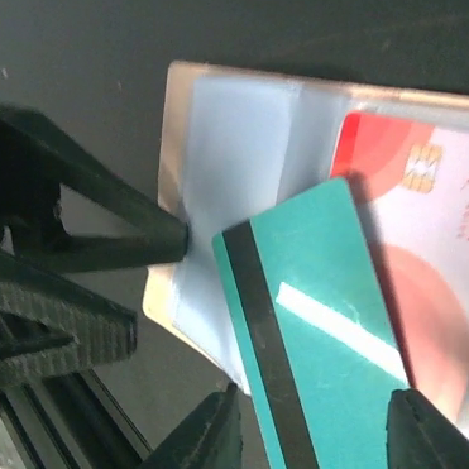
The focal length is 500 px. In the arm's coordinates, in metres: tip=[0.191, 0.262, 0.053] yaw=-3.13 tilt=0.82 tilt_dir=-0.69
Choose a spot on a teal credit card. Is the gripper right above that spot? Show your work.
Teal credit card: at (320, 354)
Where the gripper would land: (405, 380)
Gap right in the image ≈ -0.025 m
Gap up in the image ≈ 0.004 m
Image right, in the arm's axes = (cos(yaw), sin(yaw)) = (cos(-3.13), sin(-3.13)) = (-1.000, -0.012)
Image up, in the arm's axes = (-sin(yaw), cos(yaw)) = (0.012, -1.000)
Move = gap right × image right + gap up × image up = -0.025 × (-1.000, -0.012) + 0.004 × (0.012, -1.000) = (0.025, -0.004) m
Goal = tip + move = (0.191, 0.262) + (0.025, -0.004) = (0.216, 0.258) m
Distance to move = √(0.025² + (-0.004)²) = 0.025 m
Lined up (within 0.02 m)? 0.025 ≥ 0.02, so no
